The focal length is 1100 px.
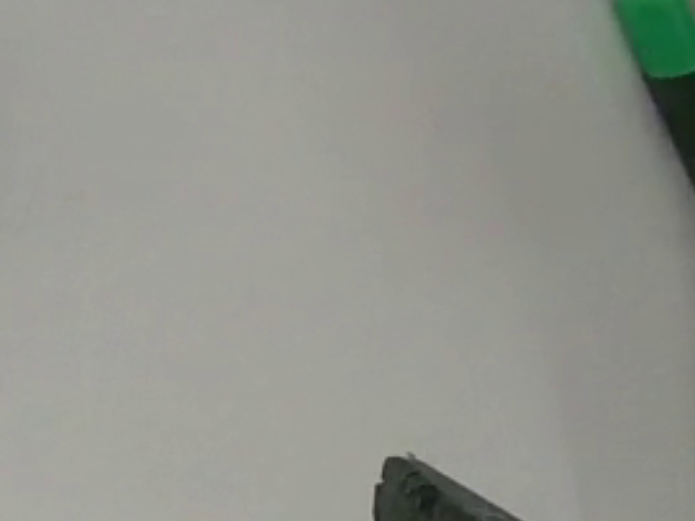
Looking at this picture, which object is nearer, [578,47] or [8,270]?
[8,270]

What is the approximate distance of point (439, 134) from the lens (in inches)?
14.54

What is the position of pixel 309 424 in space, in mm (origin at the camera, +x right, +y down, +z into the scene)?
(-12, 48, 325)

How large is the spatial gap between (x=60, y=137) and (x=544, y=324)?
0.189 m

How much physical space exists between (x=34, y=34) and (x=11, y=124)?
25 mm

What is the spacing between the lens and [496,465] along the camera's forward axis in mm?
377

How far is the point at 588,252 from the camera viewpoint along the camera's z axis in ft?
1.358

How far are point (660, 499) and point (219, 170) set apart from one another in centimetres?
22.2

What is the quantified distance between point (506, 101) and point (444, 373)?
0.094 m

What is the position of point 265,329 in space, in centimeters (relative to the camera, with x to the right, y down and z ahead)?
(-2.4, 2.0, 31.7)

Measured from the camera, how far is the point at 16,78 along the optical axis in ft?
0.887

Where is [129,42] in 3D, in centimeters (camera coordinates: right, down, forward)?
(-5.8, -5.8, 29.4)

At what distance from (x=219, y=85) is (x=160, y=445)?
3.99 inches

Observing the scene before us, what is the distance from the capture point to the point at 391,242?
35.2cm

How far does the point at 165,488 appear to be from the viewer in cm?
29.0

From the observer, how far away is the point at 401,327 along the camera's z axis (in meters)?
0.352

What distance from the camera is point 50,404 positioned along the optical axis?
26.9 cm

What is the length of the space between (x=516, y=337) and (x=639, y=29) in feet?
0.386

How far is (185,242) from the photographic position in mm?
301
